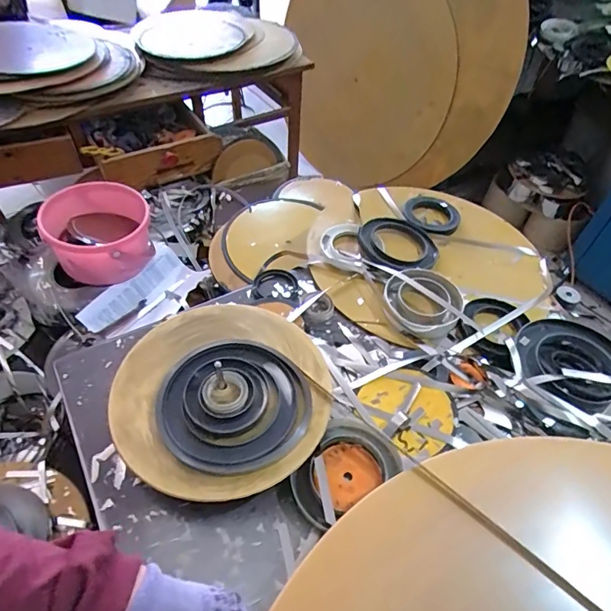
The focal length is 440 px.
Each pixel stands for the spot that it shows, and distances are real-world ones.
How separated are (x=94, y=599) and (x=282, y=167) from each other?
125.9cm

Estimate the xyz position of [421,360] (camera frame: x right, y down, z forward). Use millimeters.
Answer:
(181, 85, 695)

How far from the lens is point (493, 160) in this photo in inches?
78.59

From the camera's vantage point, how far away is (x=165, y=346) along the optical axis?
638 mm

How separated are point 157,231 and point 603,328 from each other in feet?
3.30

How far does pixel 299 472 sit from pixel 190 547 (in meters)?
0.15

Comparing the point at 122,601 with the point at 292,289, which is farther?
the point at 292,289

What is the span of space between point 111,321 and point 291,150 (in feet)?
3.62

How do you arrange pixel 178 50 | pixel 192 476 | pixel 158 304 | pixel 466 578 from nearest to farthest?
1. pixel 466 578
2. pixel 192 476
3. pixel 158 304
4. pixel 178 50

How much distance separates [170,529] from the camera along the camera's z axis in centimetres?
53.8

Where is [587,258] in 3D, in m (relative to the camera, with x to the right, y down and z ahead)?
(1.149, -0.191, 1.808)

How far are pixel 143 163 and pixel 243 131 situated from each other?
41.3cm

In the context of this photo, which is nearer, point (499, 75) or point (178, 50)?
point (178, 50)

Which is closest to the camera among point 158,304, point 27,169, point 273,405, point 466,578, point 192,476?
point 466,578

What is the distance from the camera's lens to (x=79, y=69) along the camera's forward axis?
1122 millimetres

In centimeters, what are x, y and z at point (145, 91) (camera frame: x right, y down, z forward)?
(-43.9, -58.8, 121.9)

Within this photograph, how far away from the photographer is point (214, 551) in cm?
52.1

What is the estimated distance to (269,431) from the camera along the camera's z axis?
1.831 feet

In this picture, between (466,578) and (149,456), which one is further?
(149,456)

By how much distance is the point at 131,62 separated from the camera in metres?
1.24

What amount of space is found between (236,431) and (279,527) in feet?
0.41

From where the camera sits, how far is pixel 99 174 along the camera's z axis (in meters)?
1.20

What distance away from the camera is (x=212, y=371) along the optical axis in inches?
23.71
